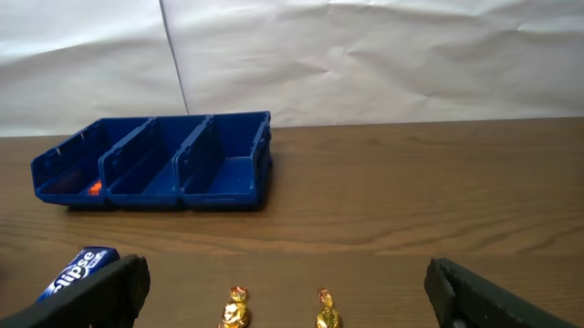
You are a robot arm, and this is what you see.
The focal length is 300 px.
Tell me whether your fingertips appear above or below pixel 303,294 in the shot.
above
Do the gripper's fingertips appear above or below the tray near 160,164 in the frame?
below
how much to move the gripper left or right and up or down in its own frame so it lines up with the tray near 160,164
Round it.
21 centimetres left, 15 centimetres down
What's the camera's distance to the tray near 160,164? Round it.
47 centimetres
